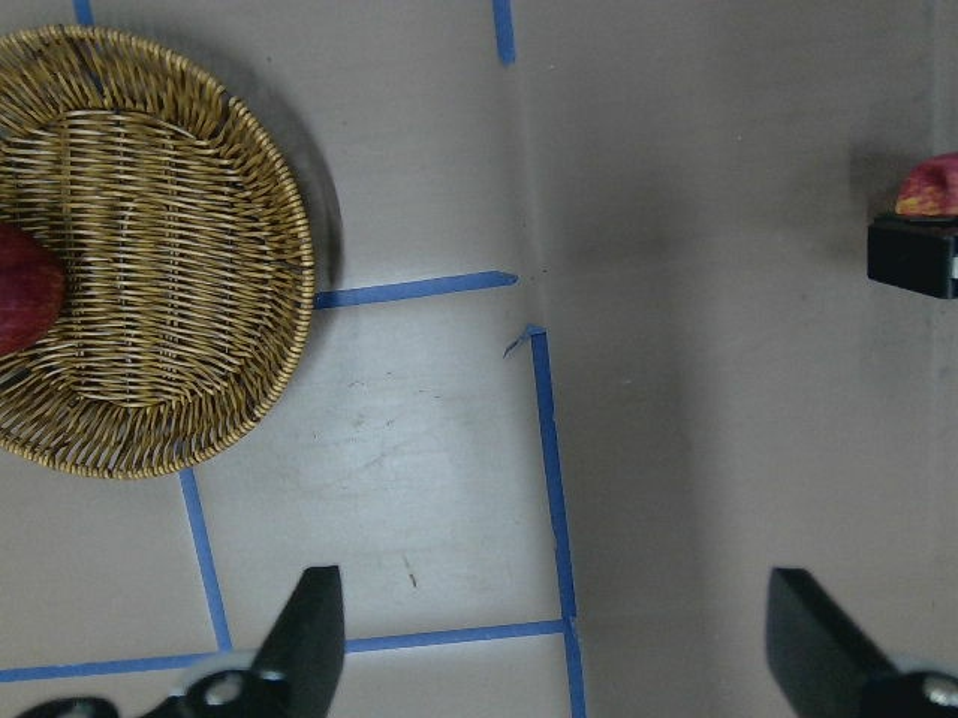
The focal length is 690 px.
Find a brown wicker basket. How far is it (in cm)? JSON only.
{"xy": [138, 171], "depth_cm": 40.9}
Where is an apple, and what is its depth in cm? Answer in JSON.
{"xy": [32, 269], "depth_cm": 38.7}
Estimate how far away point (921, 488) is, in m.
0.438
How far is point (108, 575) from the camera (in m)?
0.467
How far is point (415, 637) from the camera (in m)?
0.471
